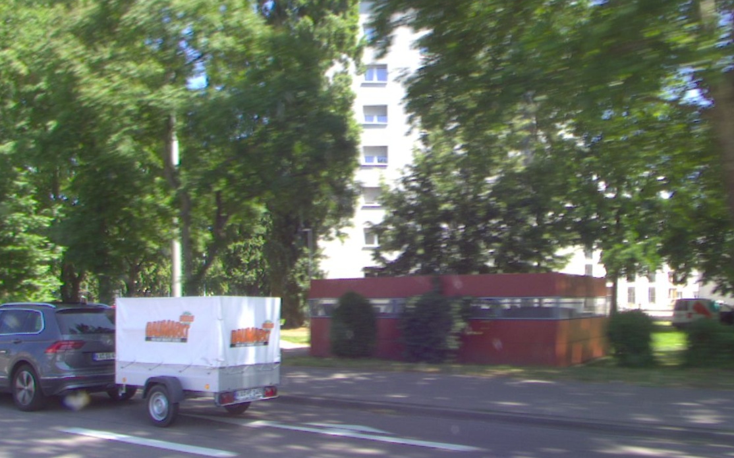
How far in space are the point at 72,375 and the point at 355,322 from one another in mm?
7929

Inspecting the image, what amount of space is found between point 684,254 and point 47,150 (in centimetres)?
2797

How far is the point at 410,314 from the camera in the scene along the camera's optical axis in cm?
1548

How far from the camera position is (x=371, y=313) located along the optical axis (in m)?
16.6

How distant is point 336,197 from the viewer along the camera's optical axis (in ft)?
66.3

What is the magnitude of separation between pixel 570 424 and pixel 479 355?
8474 millimetres

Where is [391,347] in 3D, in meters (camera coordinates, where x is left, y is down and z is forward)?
(-0.71, 3.20, 17.92)

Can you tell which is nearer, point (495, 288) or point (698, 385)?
point (698, 385)

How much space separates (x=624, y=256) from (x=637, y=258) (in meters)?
0.81

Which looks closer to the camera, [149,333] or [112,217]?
[149,333]

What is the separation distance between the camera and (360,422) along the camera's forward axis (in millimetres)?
8807

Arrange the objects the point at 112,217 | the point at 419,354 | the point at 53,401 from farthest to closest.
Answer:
the point at 112,217, the point at 419,354, the point at 53,401

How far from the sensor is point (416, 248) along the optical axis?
24051 millimetres

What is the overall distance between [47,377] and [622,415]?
8293 mm

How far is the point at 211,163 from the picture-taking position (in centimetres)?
1985

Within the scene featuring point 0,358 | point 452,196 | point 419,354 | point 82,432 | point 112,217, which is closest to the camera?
point 82,432

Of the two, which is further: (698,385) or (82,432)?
(698,385)

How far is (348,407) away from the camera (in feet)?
32.7

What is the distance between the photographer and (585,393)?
1007cm

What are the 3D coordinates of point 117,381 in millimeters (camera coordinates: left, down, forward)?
(3820, 2256, 9964)

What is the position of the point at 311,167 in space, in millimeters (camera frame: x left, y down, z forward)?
(1670, -1781, 20368)

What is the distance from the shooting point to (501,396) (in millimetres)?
10011

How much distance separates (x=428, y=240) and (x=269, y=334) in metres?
16.6
